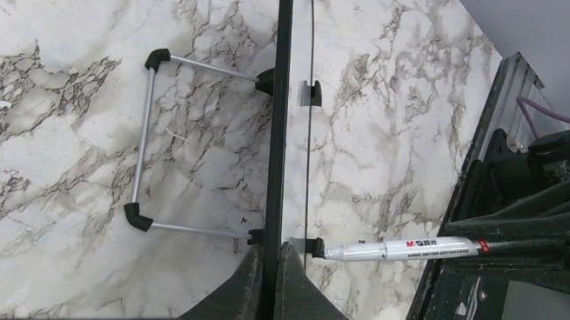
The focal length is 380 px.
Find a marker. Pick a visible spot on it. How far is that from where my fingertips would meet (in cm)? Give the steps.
Where the fingertips would meet: at (273, 254), depth ≈ 14.9 cm
Marker: at (445, 247), depth ≈ 17.8 cm
Ahead = object depth - fingertip depth = 17.8 - 14.9 = 2.9 cm
Right of the fingertips ≈ 8.0 cm
Down from the fingertips ≈ 0.1 cm
Total distance = sqrt(ahead^2 + right^2 + down^2) = sqrt(2.9^2 + 8.0^2 + 0.1^2) = 8.5 cm
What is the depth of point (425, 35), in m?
0.566
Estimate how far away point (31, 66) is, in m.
0.273
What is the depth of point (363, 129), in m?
0.445
